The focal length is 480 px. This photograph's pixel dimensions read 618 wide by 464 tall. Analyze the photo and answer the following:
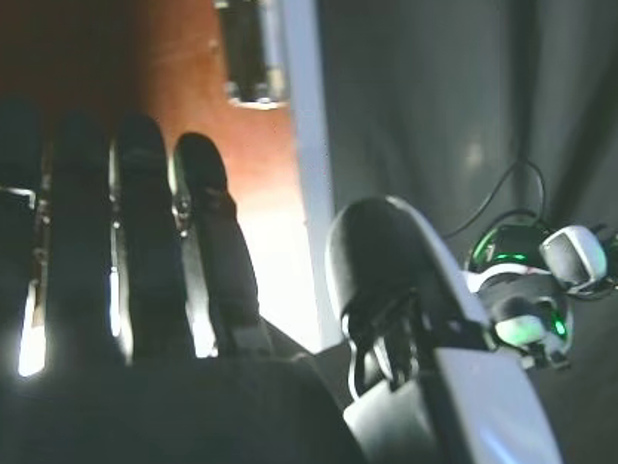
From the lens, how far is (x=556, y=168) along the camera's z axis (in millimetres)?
876

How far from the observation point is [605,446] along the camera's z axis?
103.4cm

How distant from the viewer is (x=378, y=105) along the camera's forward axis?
33.22 inches

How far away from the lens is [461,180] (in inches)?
35.02

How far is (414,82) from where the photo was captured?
2.722 ft

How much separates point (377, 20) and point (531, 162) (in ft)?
1.169

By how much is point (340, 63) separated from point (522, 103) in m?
0.305

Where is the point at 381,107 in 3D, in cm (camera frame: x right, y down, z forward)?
(11.8, -20.4, 84.5)

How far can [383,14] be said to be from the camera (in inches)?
31.27

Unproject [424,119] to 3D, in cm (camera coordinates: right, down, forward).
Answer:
(19.0, -18.5, 85.1)

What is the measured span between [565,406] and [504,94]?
66.4cm

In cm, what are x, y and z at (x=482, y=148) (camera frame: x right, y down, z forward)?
(29.2, -13.8, 87.0)

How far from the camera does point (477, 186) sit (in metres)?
0.895

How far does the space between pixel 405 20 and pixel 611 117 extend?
0.367 metres

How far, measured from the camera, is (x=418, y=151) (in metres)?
0.872

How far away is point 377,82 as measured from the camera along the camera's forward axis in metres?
0.830
